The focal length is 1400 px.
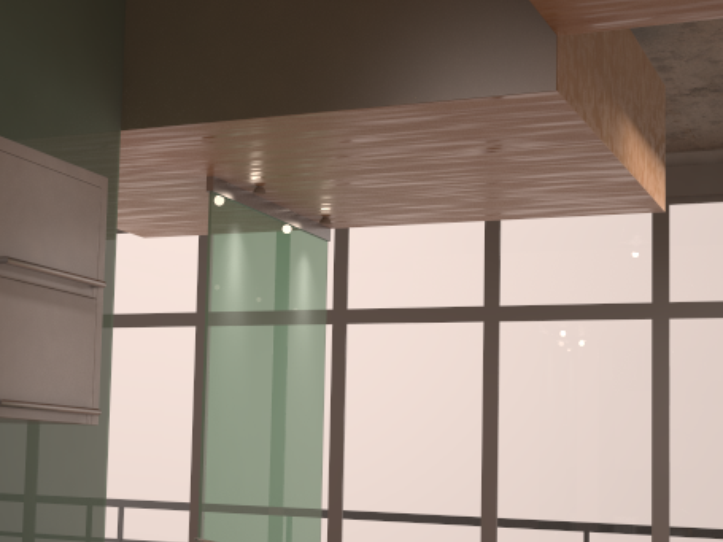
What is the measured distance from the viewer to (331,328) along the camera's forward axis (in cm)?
940

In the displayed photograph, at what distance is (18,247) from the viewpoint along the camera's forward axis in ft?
12.2

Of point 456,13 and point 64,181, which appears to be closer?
point 64,181

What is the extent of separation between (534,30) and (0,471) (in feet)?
7.12

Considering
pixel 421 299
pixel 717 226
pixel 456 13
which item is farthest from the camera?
pixel 421 299

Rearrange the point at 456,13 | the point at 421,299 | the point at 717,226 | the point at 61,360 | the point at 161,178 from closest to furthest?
the point at 61,360
the point at 456,13
the point at 161,178
the point at 717,226
the point at 421,299

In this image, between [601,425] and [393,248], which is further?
[393,248]

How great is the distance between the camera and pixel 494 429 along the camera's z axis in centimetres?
892

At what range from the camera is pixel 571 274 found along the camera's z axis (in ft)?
29.2

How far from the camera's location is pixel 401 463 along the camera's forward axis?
29.9ft

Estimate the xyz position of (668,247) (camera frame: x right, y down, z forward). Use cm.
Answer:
(181, -14, 873)

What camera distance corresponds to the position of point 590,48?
500 cm

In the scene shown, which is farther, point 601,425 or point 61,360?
point 601,425

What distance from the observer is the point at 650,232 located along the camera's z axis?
8.78 m

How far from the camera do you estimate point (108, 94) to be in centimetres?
496

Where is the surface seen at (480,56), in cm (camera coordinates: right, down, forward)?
(37, -68, 460)

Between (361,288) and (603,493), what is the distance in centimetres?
202

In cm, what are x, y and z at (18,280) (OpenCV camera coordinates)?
(-93, 2, 372)

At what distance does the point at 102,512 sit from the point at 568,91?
2111mm

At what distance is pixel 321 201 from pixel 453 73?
1.79 m

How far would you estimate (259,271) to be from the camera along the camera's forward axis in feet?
20.5

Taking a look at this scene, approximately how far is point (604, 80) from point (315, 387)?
89.7 inches

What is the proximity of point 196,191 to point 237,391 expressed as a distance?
2.96 ft
